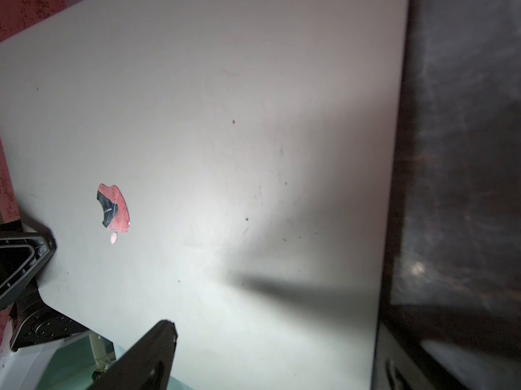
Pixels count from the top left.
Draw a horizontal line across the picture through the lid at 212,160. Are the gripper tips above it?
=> No.
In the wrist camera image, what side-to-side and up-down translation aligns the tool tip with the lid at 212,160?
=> About 2.6 centimeters left and 5.8 centimeters up.
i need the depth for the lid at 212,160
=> Roughly 9.9 centimeters.
